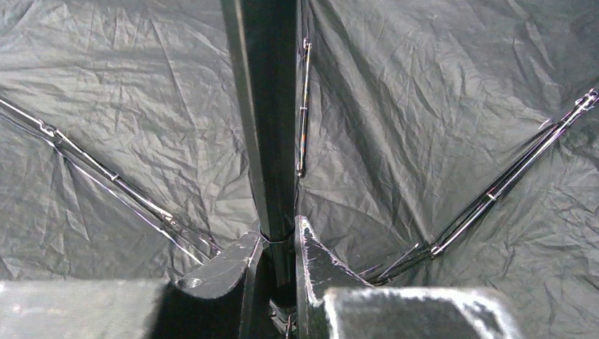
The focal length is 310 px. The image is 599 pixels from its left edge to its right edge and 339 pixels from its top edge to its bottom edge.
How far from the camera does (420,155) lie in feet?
0.882

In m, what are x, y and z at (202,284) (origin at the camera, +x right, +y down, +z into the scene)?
(-0.022, 0.026, 0.072)

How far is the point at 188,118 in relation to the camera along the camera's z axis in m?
0.296

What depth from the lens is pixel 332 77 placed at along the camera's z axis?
292 millimetres

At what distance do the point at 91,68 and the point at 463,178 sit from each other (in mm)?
376

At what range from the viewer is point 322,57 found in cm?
29.6

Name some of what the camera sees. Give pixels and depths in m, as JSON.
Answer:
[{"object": "shaft", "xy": [268, 140], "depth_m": 0.067}]

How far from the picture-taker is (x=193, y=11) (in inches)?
13.17

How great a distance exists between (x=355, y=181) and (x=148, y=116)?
204 millimetres

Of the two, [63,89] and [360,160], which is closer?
[360,160]

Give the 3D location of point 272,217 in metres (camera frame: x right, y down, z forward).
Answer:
(-0.008, 0.014, 0.090)

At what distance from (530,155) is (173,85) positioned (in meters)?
0.330

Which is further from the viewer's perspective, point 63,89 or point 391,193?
point 63,89

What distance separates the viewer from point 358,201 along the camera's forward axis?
269 mm

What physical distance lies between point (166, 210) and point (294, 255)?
20.3 cm

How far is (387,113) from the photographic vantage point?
10.99 inches

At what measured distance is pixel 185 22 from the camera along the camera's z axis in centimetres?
33.1

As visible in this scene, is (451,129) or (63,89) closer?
(451,129)
